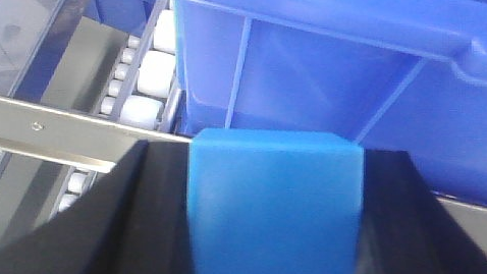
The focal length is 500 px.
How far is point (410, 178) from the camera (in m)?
0.103
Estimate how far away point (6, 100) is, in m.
0.284
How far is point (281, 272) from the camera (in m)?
0.099
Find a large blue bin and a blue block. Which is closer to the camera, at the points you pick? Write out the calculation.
Large blue bin: at (390, 0), depth: about 16.8 cm
Blue block: at (275, 196), depth: about 9.9 cm
Comparison: 9.9 < 16.8
Answer: blue block
